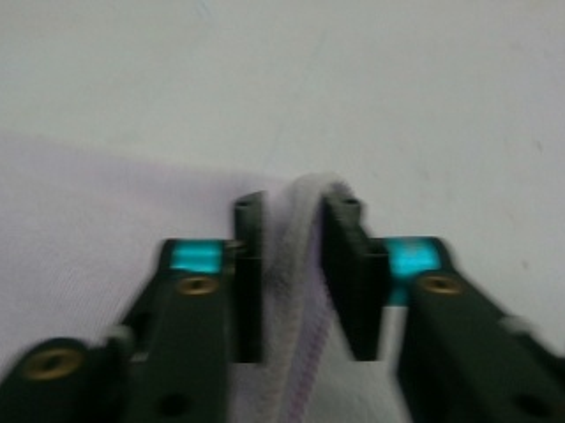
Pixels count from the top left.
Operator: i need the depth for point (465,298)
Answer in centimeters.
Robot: Its depth is about 7 cm.
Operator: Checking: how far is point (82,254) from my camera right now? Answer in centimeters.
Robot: Maybe 13 cm.
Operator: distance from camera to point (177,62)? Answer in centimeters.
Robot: It's roughly 21 cm from the lens.
